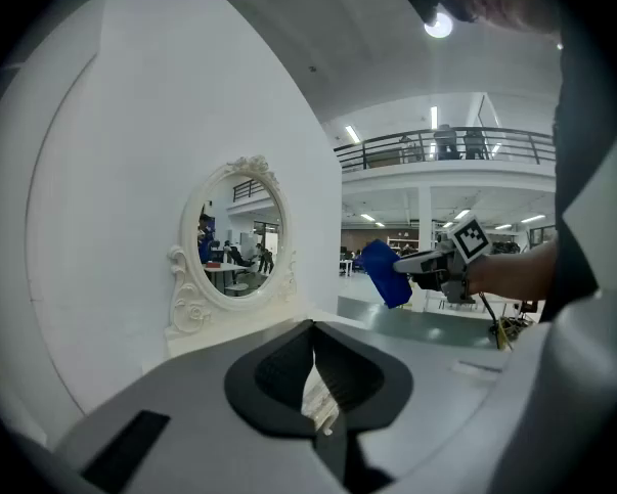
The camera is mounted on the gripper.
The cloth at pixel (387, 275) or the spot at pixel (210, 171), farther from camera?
The spot at pixel (210, 171).
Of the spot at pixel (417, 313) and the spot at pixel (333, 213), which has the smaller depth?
The spot at pixel (333, 213).
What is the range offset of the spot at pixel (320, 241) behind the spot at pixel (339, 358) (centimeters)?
111.5 centimeters.
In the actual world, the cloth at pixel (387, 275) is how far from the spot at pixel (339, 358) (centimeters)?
28.7 centimeters.
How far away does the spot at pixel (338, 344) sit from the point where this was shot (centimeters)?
7.8 centimeters.
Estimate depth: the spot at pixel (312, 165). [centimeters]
106.1 centimeters.
